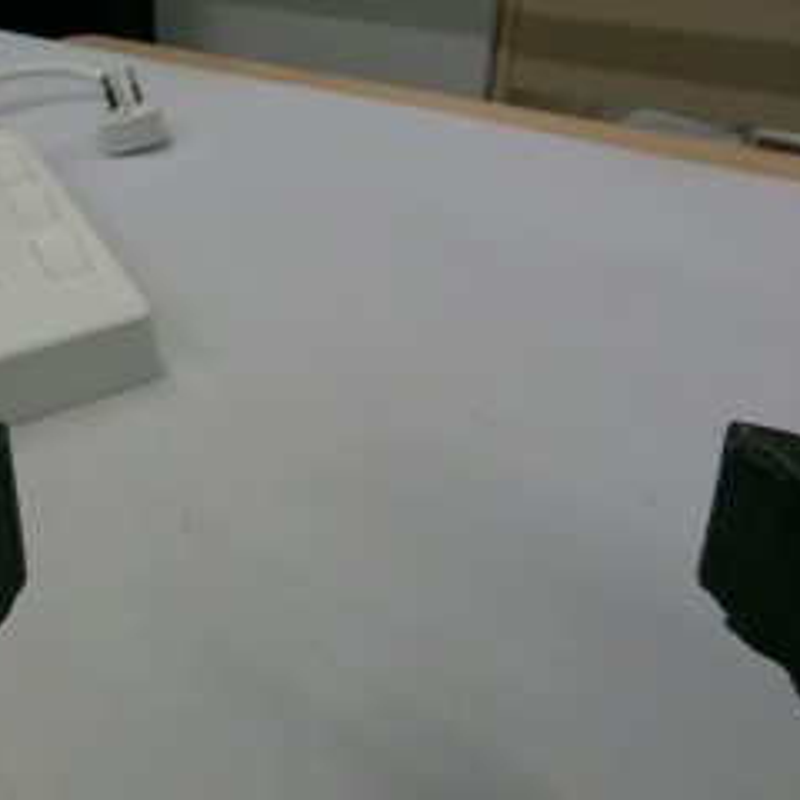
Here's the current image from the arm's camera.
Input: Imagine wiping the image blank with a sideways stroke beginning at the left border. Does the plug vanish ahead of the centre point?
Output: Yes
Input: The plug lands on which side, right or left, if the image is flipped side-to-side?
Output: Right
